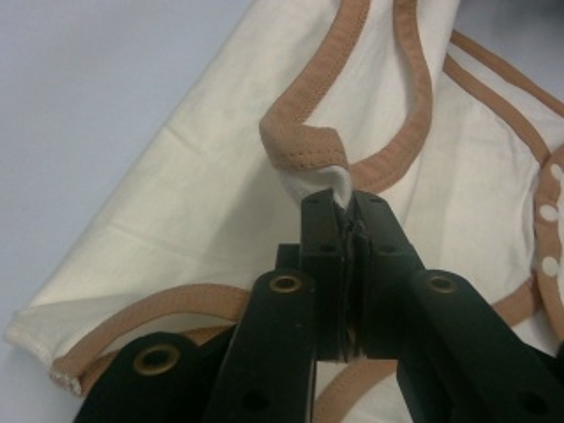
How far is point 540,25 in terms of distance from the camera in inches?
10.02

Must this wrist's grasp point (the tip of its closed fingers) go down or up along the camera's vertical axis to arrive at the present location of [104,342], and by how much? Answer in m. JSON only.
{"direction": "down", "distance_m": 0.032}

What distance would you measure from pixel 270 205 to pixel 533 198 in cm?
13.2

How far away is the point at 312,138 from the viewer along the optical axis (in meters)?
0.11

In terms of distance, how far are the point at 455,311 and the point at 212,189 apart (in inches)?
5.65

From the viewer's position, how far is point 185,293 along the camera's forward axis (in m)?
0.12

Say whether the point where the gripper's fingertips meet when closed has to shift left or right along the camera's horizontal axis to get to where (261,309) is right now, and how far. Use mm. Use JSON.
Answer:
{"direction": "left", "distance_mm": 20}

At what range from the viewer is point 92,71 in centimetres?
25.8

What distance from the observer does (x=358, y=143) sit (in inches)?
5.70

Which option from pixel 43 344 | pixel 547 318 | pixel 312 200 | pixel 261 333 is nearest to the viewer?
pixel 261 333

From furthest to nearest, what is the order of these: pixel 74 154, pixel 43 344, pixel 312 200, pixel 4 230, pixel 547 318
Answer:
pixel 74 154, pixel 4 230, pixel 547 318, pixel 43 344, pixel 312 200

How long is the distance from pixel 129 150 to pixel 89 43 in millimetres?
109

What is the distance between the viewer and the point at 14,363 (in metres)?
0.17

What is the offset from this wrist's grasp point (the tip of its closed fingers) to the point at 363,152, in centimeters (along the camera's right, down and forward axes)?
(1.5, -3.0, 3.3)

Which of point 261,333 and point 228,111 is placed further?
point 228,111

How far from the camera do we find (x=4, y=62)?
268 mm

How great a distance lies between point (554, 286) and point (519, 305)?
0.02 m

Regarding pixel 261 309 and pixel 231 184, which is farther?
pixel 231 184

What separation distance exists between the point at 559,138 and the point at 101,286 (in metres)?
0.24

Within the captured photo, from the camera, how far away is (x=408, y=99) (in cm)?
16.4

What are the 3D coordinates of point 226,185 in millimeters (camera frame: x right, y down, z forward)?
(-27, -13, 190)

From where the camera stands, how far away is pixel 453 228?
0.18 meters

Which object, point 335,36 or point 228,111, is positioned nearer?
point 335,36

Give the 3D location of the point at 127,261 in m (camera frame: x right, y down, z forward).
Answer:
(-0.066, 0.022, 0.170)

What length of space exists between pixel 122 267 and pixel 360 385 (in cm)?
11.0

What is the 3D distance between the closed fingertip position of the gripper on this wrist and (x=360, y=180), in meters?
0.03

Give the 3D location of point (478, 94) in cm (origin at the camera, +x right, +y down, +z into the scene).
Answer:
(11.9, -7.1, 22.4)
